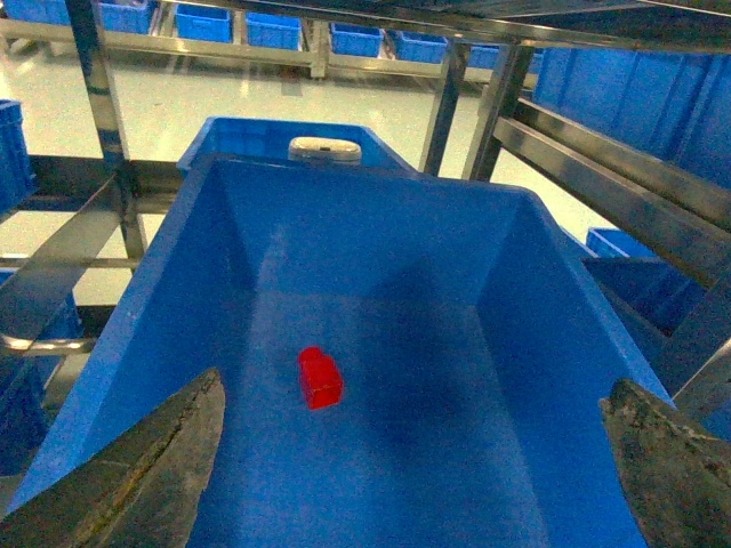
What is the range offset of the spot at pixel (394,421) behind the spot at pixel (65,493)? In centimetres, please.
39.5
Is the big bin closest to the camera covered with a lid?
No, the bin is open at the top.
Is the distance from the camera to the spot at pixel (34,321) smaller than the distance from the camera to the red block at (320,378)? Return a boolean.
false
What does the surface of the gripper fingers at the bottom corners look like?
It is dark brown and mottled, with a rough, grainy look.
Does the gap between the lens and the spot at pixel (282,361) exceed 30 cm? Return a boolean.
true
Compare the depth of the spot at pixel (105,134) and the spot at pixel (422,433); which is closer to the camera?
spot at pixel (422,433)
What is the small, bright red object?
A small block-like piece
